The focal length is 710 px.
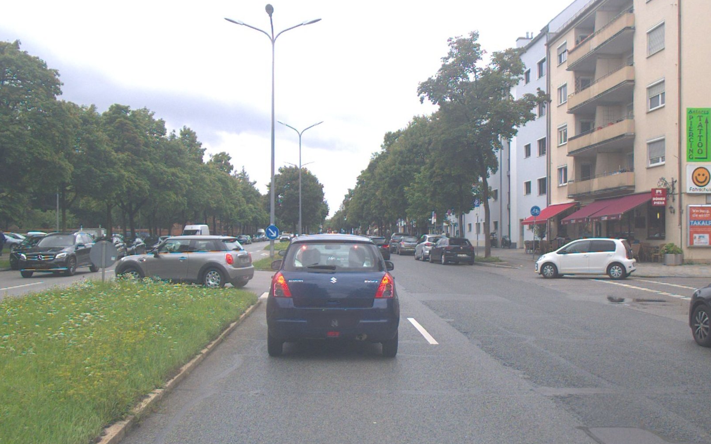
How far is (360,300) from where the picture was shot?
861cm

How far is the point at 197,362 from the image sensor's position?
801 centimetres

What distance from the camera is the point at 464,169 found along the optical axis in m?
41.5

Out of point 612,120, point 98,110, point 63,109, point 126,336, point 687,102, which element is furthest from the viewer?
point 98,110

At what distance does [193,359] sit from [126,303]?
5.00m

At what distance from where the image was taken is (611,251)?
84.6ft

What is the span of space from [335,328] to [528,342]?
3396mm

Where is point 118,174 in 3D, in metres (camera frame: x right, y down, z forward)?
(-15.37, -2.98, 46.22)

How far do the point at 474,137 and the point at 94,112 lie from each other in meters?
25.1

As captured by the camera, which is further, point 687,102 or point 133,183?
point 133,183

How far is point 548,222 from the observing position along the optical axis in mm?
52836

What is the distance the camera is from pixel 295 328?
8.56 meters

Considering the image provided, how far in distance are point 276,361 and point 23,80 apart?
106ft

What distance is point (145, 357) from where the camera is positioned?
22.9 feet

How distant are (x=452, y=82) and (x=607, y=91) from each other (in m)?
9.80

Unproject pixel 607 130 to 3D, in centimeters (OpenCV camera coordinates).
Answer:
(1450, -502, 4095)

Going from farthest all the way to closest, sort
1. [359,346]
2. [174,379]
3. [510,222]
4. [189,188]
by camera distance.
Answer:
[189,188]
[510,222]
[359,346]
[174,379]

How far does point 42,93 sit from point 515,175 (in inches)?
1581

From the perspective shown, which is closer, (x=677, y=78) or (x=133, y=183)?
(x=677, y=78)

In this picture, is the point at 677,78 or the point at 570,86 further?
the point at 570,86

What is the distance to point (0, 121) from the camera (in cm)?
3430

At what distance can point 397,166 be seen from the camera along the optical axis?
63.8 meters

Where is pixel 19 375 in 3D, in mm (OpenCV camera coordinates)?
(-3052, 1325, 6436)
